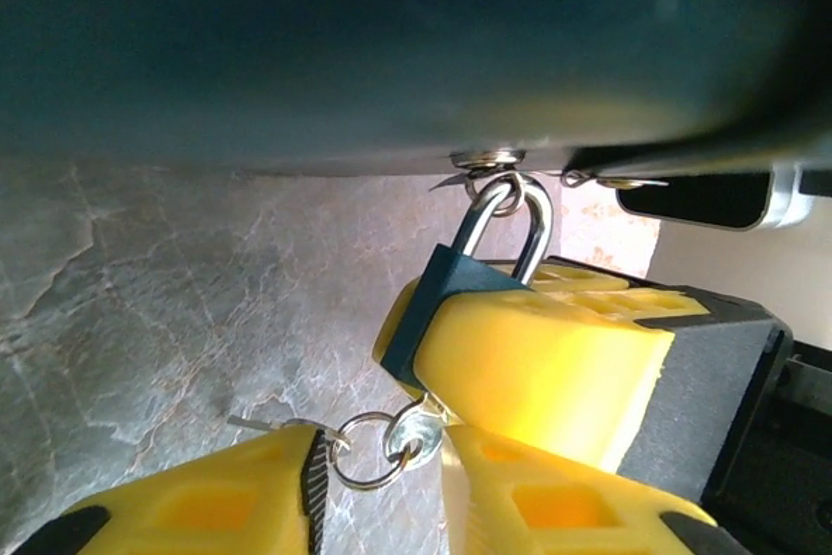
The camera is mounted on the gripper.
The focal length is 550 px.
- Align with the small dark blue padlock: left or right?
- Right.
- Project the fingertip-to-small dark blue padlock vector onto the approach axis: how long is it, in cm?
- ~1 cm.
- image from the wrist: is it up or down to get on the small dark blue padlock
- Up.
